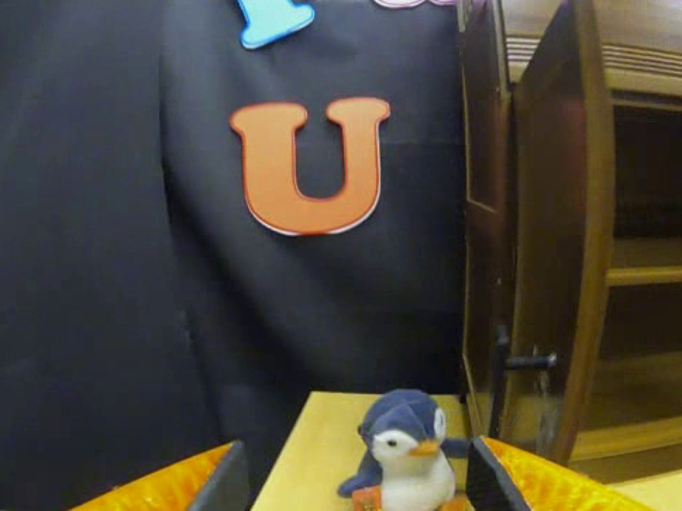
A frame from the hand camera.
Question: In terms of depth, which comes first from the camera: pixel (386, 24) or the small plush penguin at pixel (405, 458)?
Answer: small plush penguin at pixel (405, 458)

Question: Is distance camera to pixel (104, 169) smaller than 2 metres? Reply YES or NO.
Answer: YES

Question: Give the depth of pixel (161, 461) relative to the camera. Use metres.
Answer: 0.755

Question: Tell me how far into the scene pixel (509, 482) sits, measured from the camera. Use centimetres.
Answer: 10.9

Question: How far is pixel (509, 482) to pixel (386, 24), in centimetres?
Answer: 93.6

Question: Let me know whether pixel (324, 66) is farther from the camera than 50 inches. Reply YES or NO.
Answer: NO

